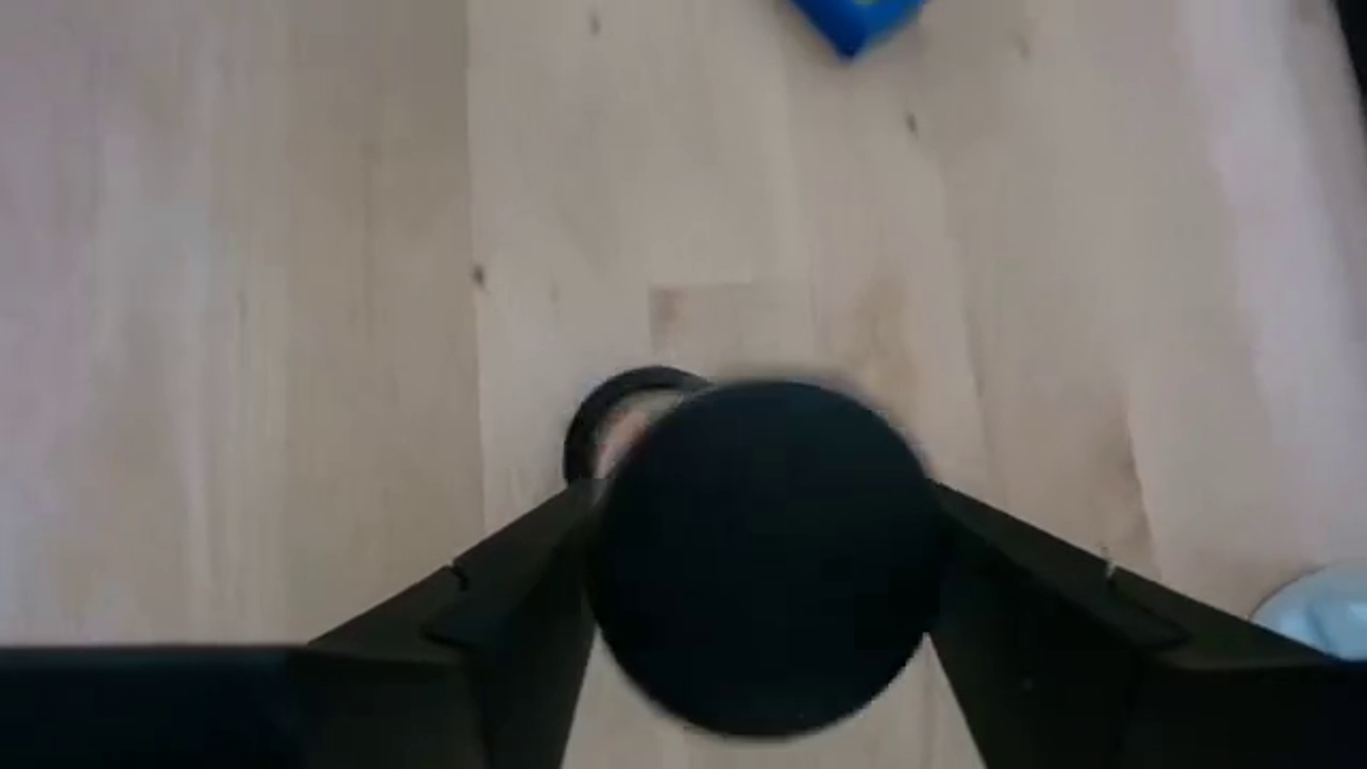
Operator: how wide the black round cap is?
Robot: 3.8 cm
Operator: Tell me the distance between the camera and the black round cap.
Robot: 7.5 cm
